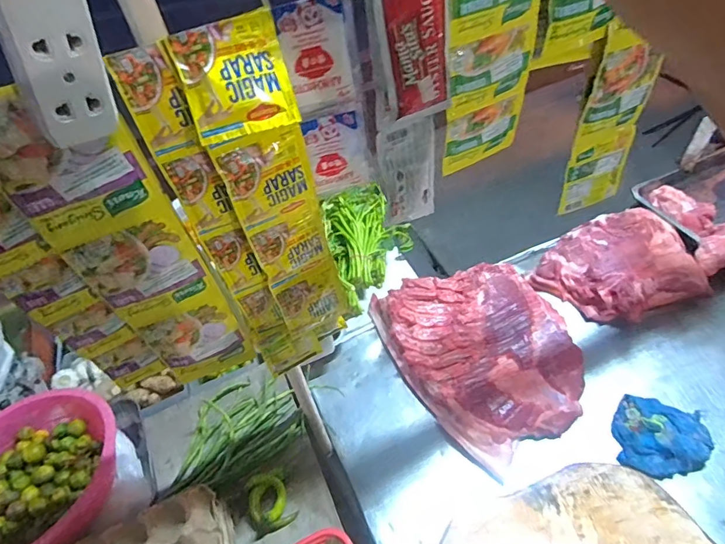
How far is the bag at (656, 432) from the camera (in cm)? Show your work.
Opposite edges: (611, 424), (709, 458)
Actual span ≈ 18.1 cm
Span in the image = √((709 − 611)² + (458 − 424)²) = 104 px
Focal length ≈ 450 px
Distance = focal length × actual span ÷ span in the image = 450 × 18.1 ÷ 104 = 78.3 cm
